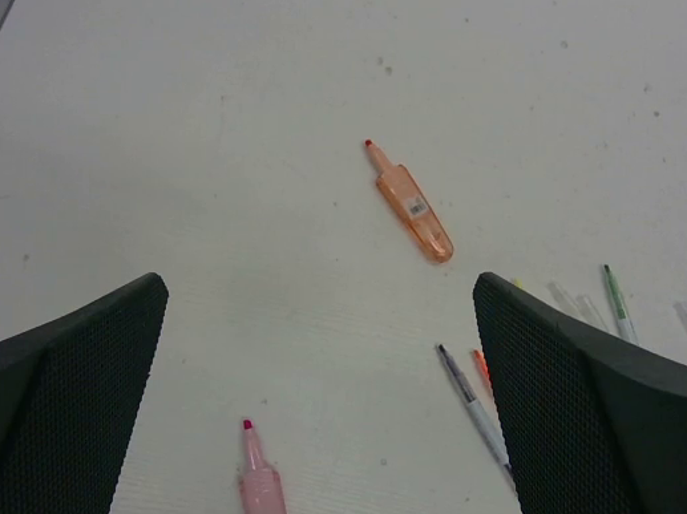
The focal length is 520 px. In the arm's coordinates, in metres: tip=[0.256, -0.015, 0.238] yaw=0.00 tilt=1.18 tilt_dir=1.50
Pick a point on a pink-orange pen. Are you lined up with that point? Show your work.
Pink-orange pen: at (261, 489)
Going straight down, the gripper lands at: (274, 365)
Gap right in the picture ≈ -0.006 m
Gap up in the picture ≈ -0.078 m
Picture right, in the arm's axes = (cos(yaw), sin(yaw)) = (cos(0.00), sin(0.00)) = (1.000, 0.000)
Picture up, in the arm's axes = (-sin(yaw), cos(yaw)) = (0.000, 1.000)
Move = gap right * picture right + gap up * picture up = -0.006 * (1.000, 0.000) + (-0.078) * (0.000, 1.000) = (-0.006, -0.078) m
Target = tip + move = (0.256, -0.015) + (-0.006, -0.078) = (0.250, -0.093) m
Length of the move = sqrt((-0.006)^2 + (-0.078)^2) = 0.078 m
Lined up (within 0.02 m)? 0.078 >= 0.02, so no
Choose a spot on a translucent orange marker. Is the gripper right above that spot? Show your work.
Translucent orange marker: at (396, 183)
Going straight down, the gripper lands at: (274, 365)
Gap right in the picture ≈ 0.088 m
Gap up in the picture ≈ 0.136 m
Picture right, in the arm's axes = (cos(yaw), sin(yaw)) = (cos(0.00), sin(0.00)) = (1.000, 0.000)
Picture up, in the arm's axes = (-sin(yaw), cos(yaw)) = (0.000, 1.000)
Move = gap right * picture right + gap up * picture up = 0.088 * (1.000, 0.000) + 0.136 * (0.000, 1.000) = (0.088, 0.136) m
Target = tip + move = (0.256, -0.015) + (0.088, 0.136) = (0.344, 0.121) m
Length of the move = sqrt(0.088^2 + 0.136^2) = 0.162 m
Lined up (within 0.02 m)? 0.162 >= 0.02, so no
